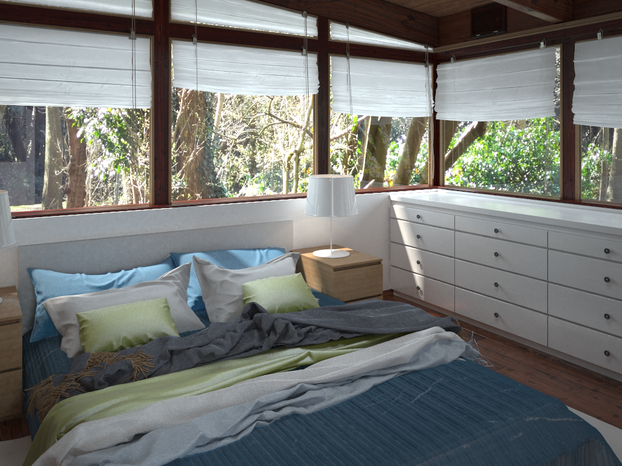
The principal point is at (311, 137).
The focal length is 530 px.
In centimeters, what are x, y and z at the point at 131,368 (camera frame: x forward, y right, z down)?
(232, -79, 101)

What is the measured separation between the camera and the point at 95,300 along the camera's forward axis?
288 centimetres

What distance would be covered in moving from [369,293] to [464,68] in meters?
2.23

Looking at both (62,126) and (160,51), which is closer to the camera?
(62,126)

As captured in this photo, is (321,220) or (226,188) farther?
(321,220)

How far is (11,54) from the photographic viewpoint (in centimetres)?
324

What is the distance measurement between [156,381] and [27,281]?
4.64 feet

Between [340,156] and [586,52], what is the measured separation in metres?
2.04

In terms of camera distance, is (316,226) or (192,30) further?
(316,226)

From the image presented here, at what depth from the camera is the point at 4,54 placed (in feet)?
10.6

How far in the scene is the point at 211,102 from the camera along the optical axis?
155 inches

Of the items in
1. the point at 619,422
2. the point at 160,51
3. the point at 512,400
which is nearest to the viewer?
the point at 512,400

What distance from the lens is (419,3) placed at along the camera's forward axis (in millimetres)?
4852

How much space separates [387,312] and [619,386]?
1373 mm

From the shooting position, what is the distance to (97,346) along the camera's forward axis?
2.58 m

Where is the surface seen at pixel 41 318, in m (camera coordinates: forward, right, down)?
(2.90, -1.48, 1.00)

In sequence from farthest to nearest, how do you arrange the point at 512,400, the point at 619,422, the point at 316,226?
the point at 316,226 > the point at 619,422 > the point at 512,400

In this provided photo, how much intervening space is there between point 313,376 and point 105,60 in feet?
7.91

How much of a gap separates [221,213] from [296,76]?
1262mm

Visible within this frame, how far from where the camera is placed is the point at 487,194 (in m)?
4.52

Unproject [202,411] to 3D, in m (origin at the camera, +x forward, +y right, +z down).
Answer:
(2.03, -0.42, 1.06)

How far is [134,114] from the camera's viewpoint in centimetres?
366

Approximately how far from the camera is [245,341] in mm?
2544
